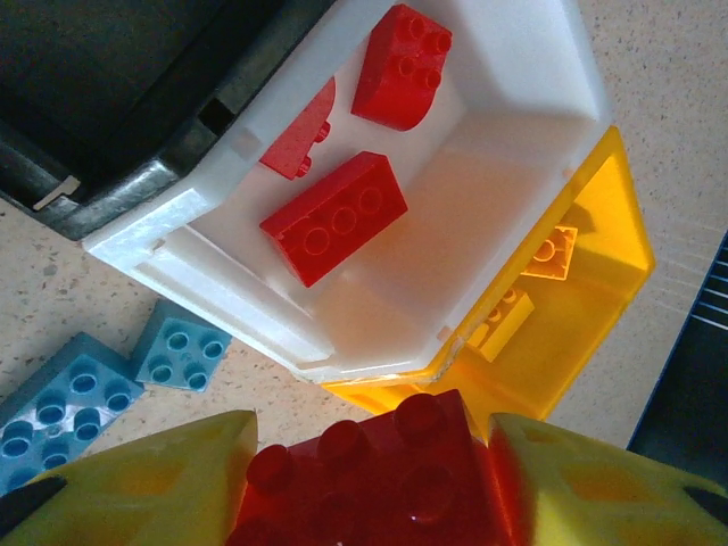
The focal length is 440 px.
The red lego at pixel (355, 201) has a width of 0.04 m.
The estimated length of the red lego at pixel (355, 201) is 0.06 m.
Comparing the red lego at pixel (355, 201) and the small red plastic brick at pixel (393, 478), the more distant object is the red lego.
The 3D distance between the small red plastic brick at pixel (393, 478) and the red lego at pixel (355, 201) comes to 0.15 m.
